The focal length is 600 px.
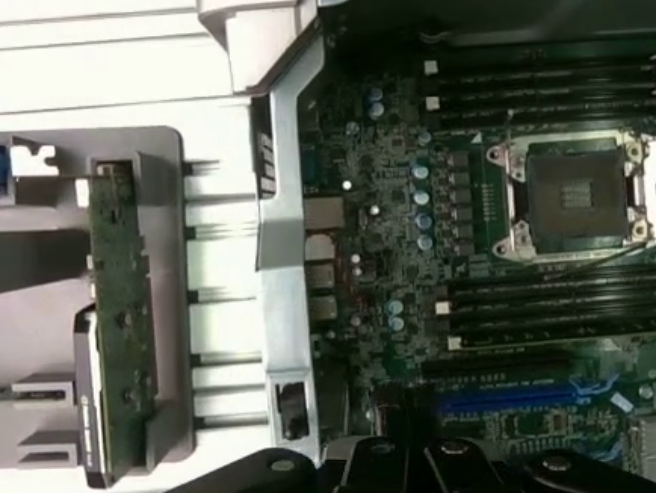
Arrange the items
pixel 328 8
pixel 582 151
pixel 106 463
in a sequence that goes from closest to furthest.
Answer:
pixel 328 8 → pixel 106 463 → pixel 582 151

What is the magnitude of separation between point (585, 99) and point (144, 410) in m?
0.310

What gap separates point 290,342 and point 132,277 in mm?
160

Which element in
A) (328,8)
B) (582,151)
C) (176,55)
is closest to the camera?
(328,8)

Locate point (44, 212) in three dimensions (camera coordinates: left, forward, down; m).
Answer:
(0.172, 0.374, -0.021)

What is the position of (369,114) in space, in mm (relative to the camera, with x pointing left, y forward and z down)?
(-24, 342, -77)

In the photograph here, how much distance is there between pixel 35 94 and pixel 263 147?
232 mm

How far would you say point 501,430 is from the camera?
351 millimetres

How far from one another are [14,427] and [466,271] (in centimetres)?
29.3

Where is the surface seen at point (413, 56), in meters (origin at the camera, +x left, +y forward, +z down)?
(-0.050, 0.339, -0.110)

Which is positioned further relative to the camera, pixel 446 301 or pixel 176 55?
pixel 176 55

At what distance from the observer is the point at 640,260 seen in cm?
33.9

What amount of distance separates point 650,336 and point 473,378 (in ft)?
0.357

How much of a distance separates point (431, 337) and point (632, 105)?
18.1 cm

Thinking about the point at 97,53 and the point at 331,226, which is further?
the point at 97,53

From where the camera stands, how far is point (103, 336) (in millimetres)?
301

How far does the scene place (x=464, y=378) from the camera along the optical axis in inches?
13.76

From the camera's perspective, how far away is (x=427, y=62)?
1.060 ft

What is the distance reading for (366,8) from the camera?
258mm

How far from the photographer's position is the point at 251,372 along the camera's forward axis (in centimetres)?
37.7

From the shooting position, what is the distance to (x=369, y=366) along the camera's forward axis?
0.354m

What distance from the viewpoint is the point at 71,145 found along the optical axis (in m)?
0.372

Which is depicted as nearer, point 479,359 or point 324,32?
point 324,32
